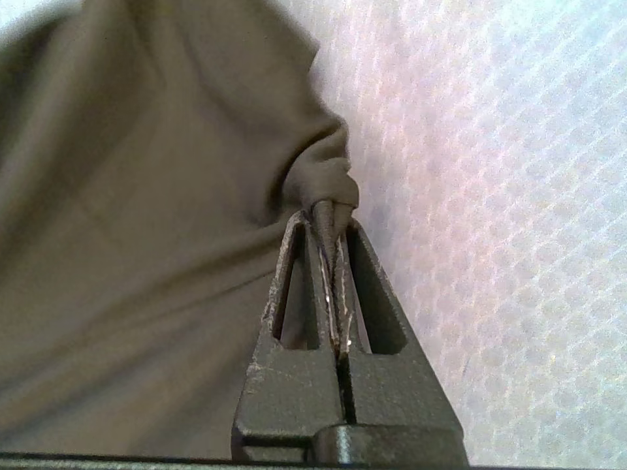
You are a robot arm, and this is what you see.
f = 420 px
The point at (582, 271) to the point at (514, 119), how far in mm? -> roughly 53 mm
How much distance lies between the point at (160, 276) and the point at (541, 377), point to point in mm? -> roughly 130 mm
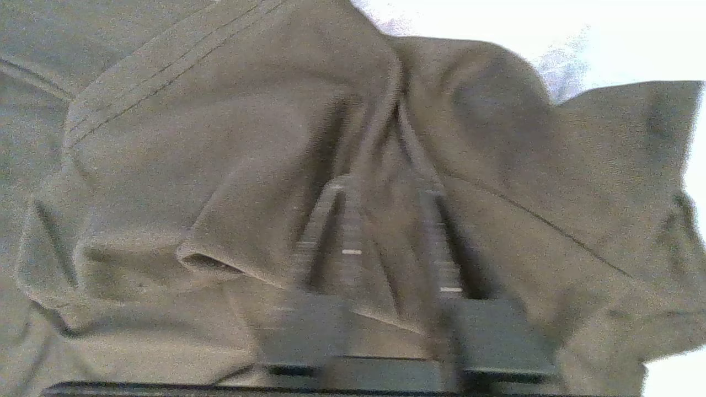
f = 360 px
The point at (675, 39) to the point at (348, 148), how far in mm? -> roughly 134 mm
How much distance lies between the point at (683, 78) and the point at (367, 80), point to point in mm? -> roughly 125 mm
